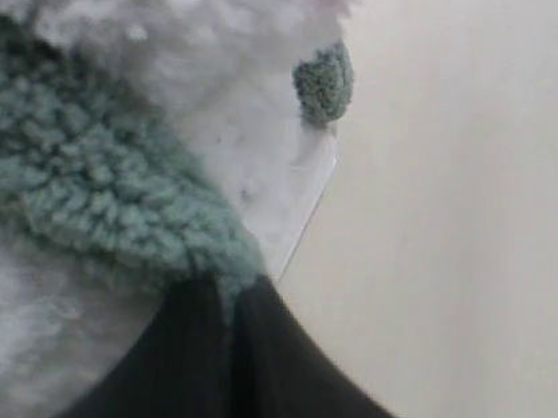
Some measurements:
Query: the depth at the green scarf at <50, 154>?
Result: ~10.1cm.
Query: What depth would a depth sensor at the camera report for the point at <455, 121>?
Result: ~33.5cm.
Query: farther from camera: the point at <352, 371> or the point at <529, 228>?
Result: The point at <529, 228>.
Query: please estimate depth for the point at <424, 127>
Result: ~32.3cm.
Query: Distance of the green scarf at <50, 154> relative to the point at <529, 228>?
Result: ~24.8cm.
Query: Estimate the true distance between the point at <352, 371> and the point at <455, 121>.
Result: ~16.2cm.
